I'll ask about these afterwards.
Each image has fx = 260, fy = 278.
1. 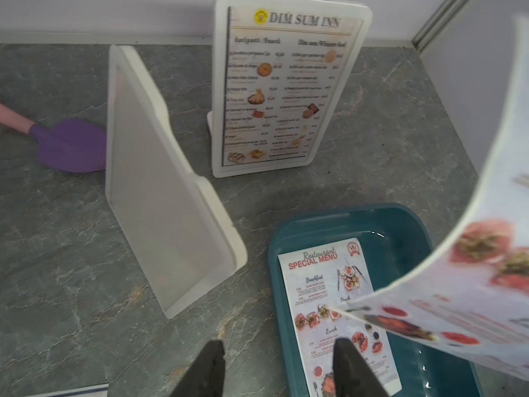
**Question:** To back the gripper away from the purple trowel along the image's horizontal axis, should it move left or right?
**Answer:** Right

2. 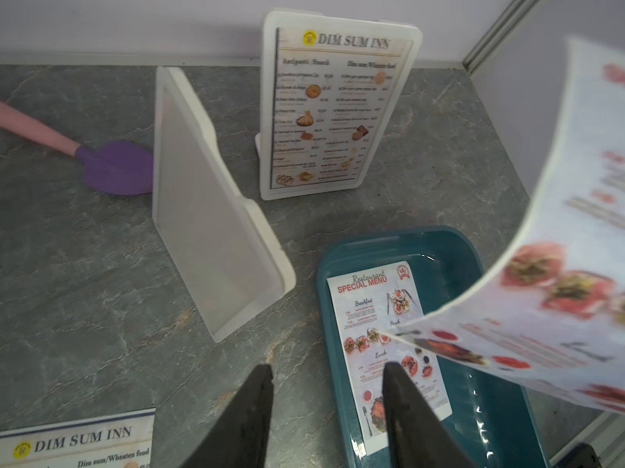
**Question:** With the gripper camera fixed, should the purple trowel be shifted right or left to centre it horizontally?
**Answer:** Right

